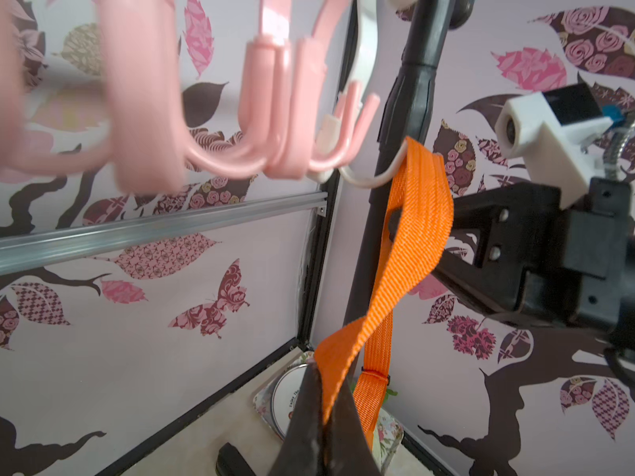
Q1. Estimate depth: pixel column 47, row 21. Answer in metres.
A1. The depth is 0.254 m.

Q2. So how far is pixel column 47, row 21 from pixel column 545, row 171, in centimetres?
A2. About 44.9 cm, straight-line.

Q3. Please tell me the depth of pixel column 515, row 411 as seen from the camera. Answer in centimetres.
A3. The depth is 52.3 cm.

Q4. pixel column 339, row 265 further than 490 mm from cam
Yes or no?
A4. Yes.

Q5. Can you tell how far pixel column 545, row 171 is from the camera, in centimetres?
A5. Pixel column 545, row 171 sits about 17.1 cm away.

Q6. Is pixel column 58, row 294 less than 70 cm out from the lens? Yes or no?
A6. Yes.

